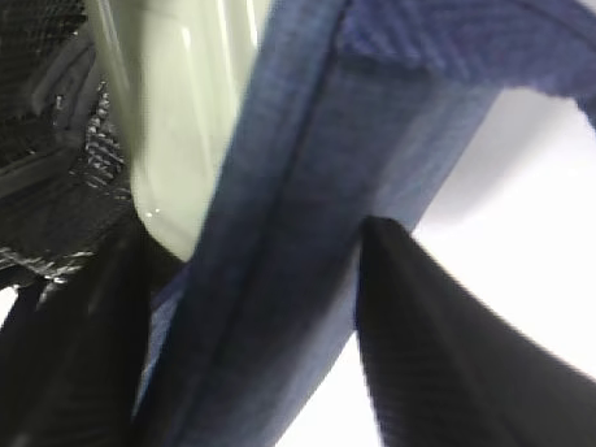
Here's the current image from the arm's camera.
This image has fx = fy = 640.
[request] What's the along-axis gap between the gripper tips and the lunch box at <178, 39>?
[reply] 0.062 m
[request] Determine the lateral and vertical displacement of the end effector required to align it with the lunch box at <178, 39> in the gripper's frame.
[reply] left: 0.018 m, up: 0.026 m
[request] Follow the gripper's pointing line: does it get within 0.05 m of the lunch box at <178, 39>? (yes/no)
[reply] yes
